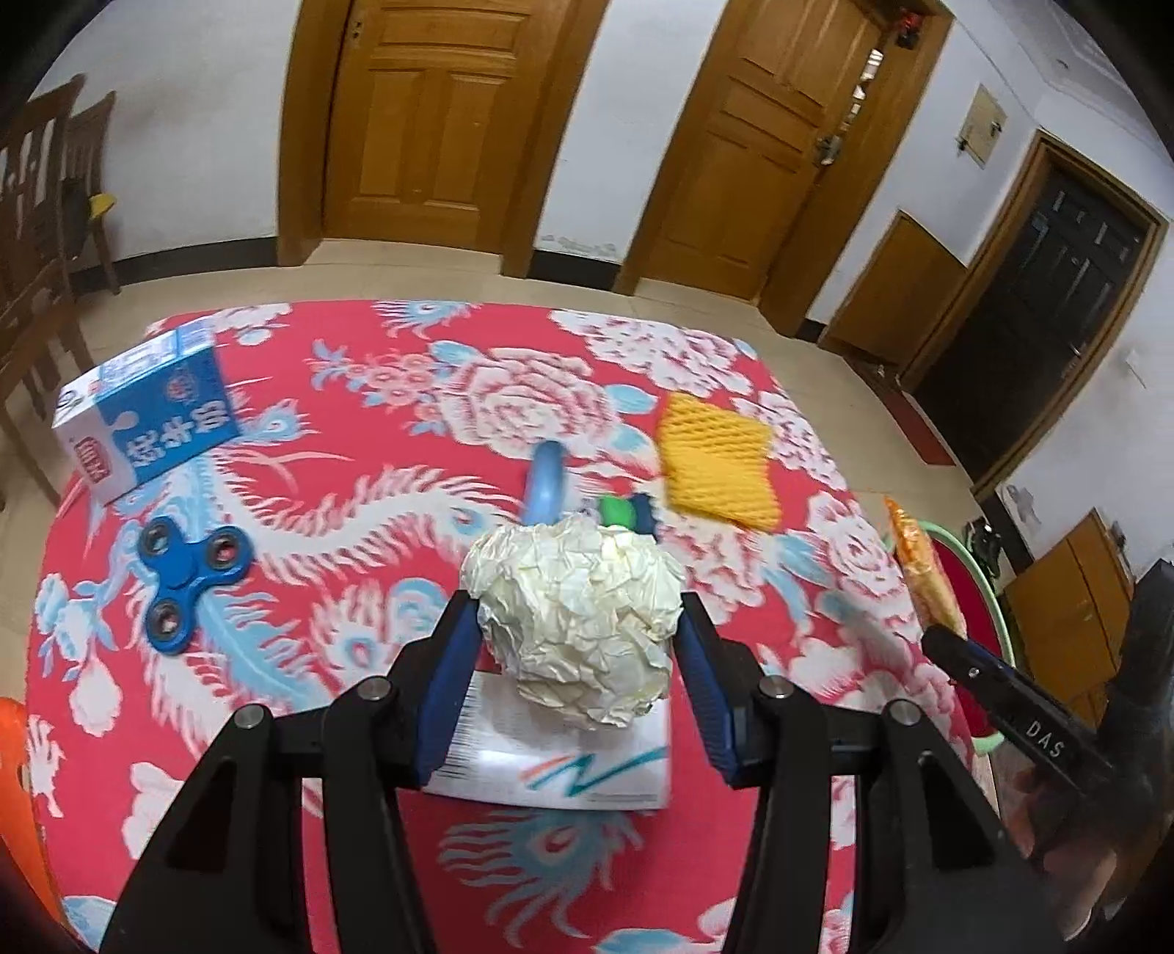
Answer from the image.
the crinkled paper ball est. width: 1.9 inches
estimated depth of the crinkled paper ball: 3.9 inches
